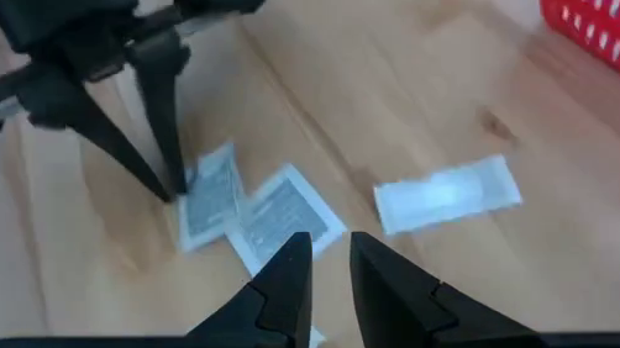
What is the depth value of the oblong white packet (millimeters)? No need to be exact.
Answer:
The camera is 186 mm from the oblong white packet.
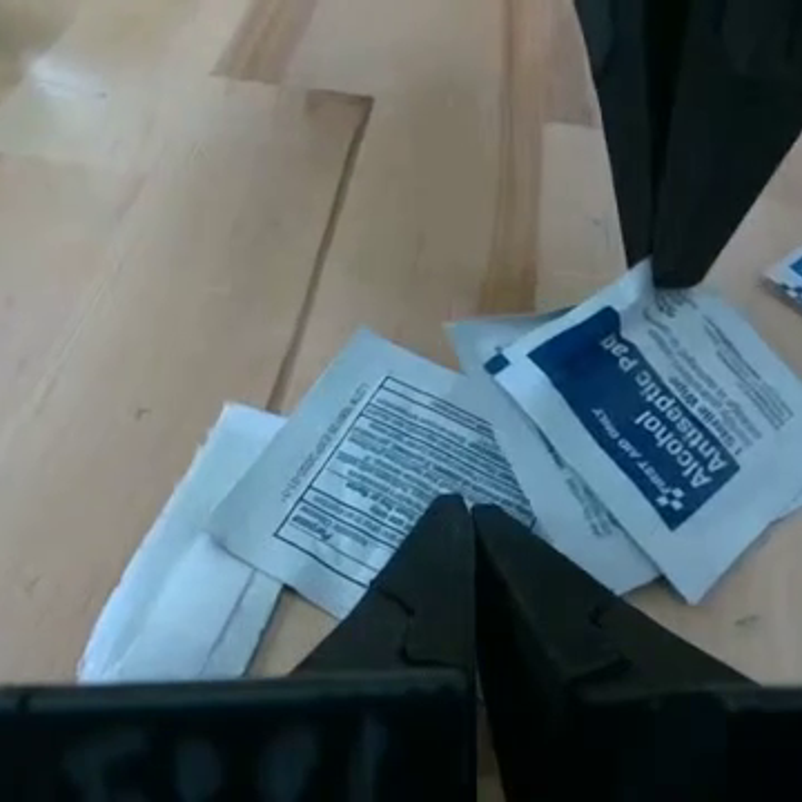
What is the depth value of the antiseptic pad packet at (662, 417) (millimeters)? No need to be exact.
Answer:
The camera is 123 mm from the antiseptic pad packet at (662, 417).
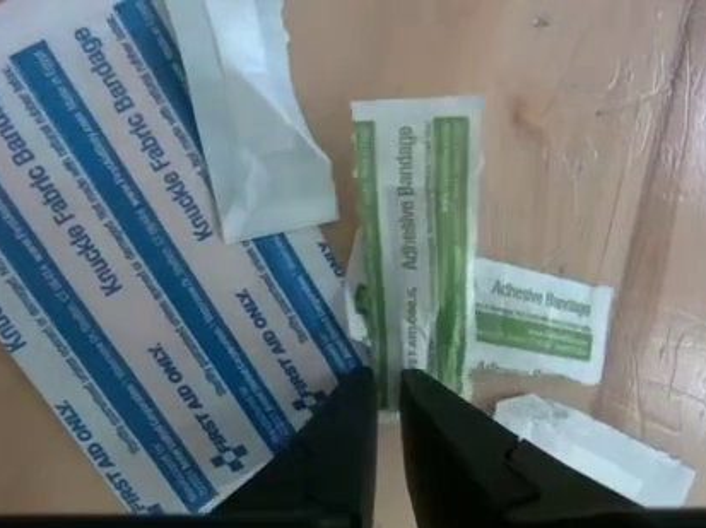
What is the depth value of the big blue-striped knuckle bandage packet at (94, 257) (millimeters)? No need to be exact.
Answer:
The camera is 90 mm from the big blue-striped knuckle bandage packet at (94, 257).
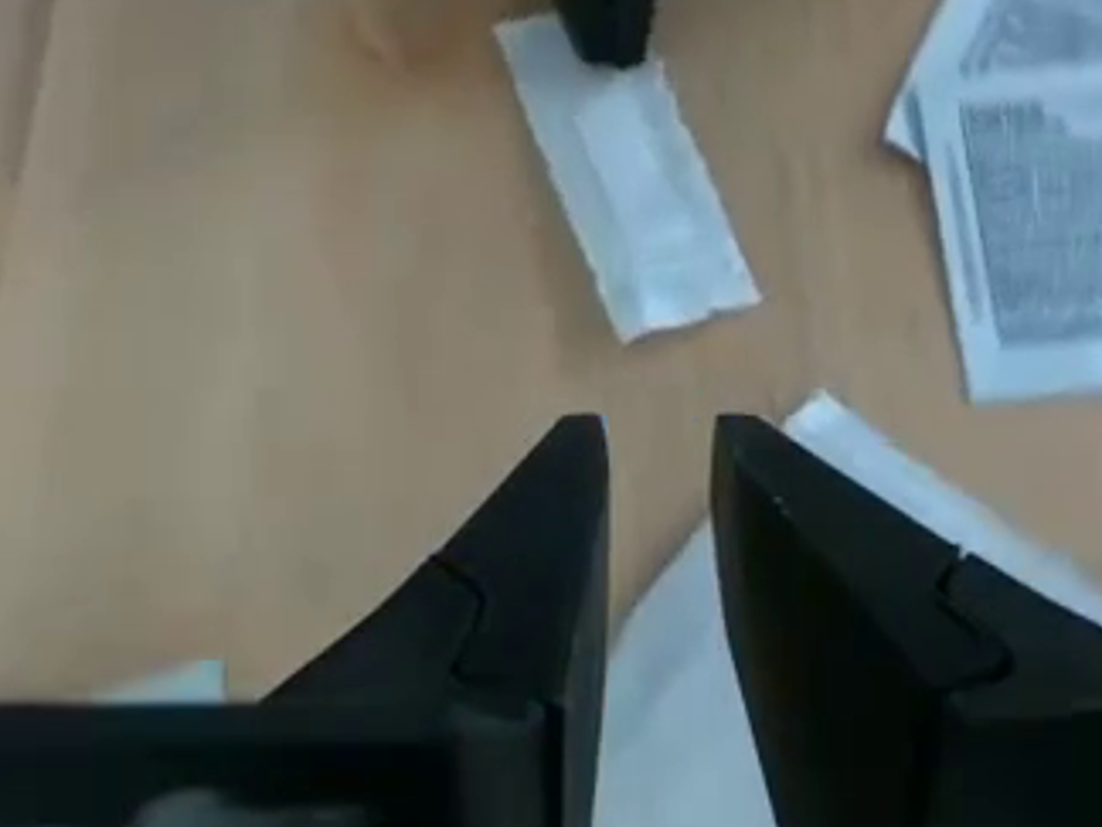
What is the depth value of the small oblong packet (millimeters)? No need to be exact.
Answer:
The camera is 168 mm from the small oblong packet.
